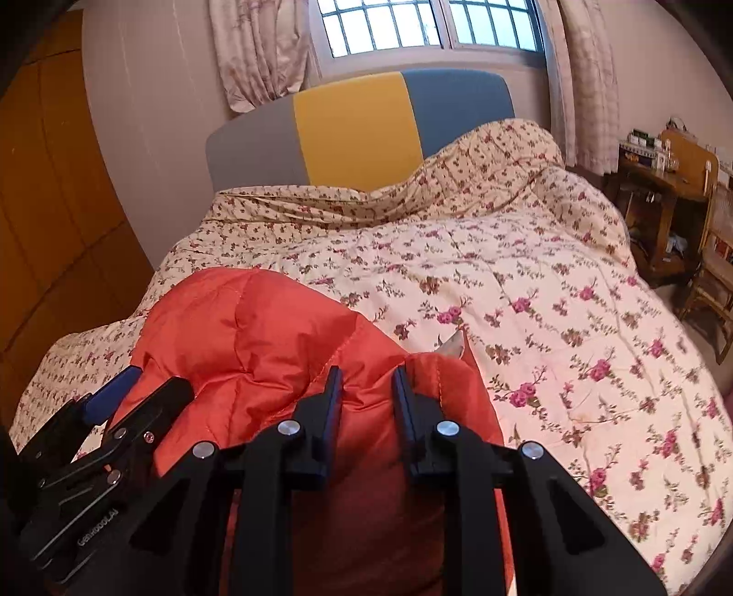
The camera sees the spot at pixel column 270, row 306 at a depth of 13.6 centimeters.
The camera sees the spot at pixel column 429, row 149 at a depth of 80.8 centimeters.
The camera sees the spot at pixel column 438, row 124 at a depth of 77.2 centimeters.
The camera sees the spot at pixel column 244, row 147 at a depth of 82.4 centimeters.
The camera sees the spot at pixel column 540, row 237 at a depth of 48.7 centimeters.
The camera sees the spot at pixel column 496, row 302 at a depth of 30.3 centimeters.
